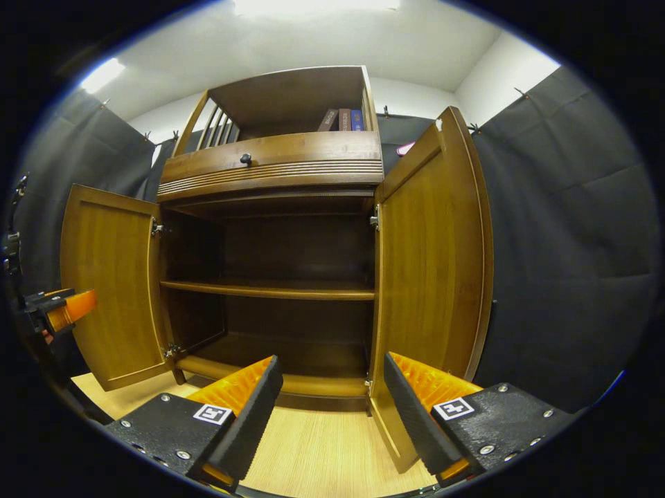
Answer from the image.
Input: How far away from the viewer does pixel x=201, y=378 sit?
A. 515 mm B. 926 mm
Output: A. 515 mm
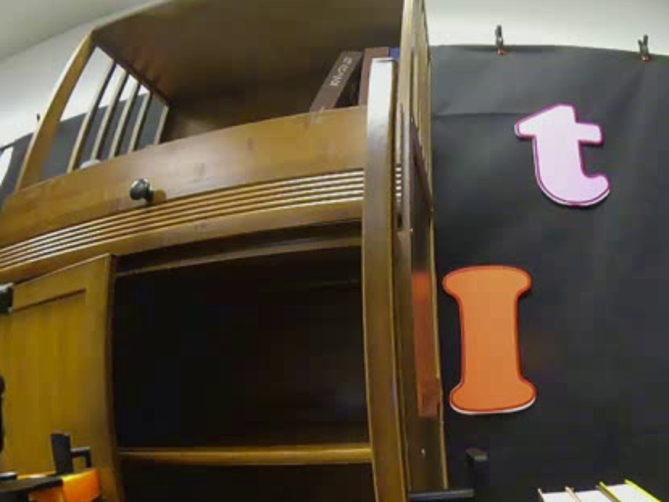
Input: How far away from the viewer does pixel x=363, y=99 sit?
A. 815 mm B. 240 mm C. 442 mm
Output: A. 815 mm
